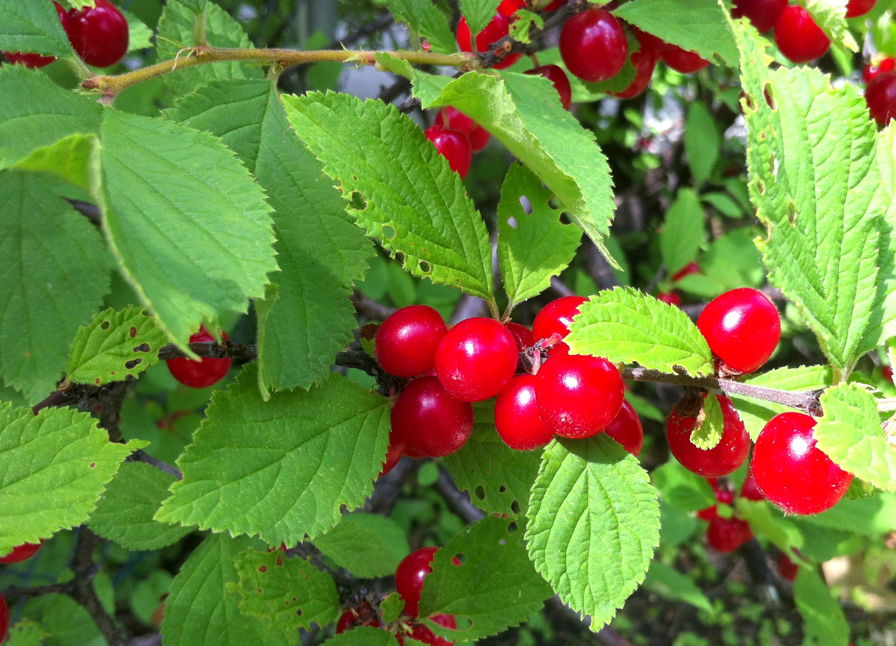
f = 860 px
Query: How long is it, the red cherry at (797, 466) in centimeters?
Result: 1.2
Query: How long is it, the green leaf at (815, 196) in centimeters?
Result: 4.2
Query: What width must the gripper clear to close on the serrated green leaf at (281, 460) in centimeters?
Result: 2.3
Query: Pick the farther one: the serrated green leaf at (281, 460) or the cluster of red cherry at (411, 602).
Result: cluster of red cherry
